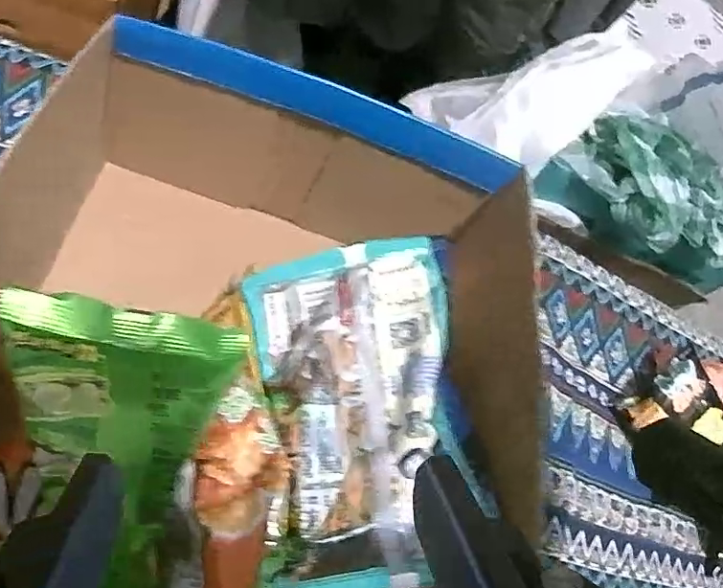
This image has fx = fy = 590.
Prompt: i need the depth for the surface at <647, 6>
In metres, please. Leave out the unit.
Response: 0.646

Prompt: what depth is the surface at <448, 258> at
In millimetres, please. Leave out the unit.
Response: 346

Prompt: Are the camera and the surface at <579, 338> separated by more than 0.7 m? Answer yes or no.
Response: No.

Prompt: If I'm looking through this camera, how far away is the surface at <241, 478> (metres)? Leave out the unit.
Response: 0.198

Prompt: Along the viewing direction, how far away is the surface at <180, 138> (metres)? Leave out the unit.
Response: 0.310

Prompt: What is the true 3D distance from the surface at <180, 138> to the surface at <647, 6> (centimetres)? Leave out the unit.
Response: 66.2

